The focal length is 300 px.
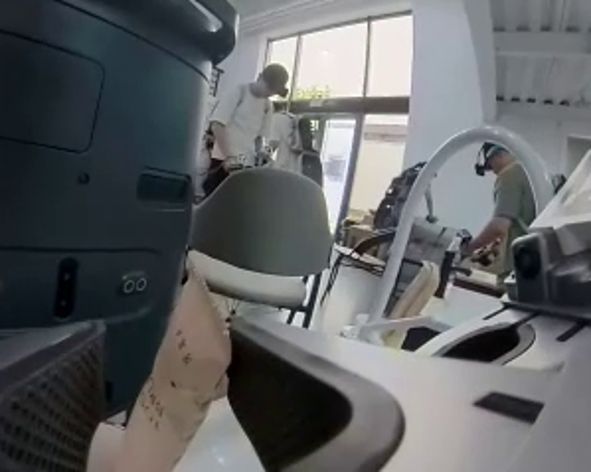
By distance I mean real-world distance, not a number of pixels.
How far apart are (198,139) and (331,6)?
6.016 meters

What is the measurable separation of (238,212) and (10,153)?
0.575 meters

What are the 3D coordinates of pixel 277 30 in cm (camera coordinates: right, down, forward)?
(-7.9, -434.5, 565.5)

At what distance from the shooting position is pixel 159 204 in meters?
0.427

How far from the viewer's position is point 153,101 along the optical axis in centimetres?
36.4

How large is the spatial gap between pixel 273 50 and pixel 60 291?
6.958 meters

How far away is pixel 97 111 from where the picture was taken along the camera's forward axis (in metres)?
0.288

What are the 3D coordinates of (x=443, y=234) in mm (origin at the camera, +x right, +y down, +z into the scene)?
(1907, 17, 4059)

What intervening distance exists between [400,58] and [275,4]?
2.603 metres

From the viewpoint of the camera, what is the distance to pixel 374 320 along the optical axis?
0.400 m

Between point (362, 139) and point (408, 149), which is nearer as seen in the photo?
point (408, 149)

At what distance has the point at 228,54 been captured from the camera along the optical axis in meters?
0.484

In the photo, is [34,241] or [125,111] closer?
[34,241]

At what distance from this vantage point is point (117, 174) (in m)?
0.340

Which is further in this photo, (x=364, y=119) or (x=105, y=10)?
(x=364, y=119)

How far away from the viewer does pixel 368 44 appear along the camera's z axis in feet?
16.258

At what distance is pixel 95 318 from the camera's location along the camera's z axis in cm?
37.1
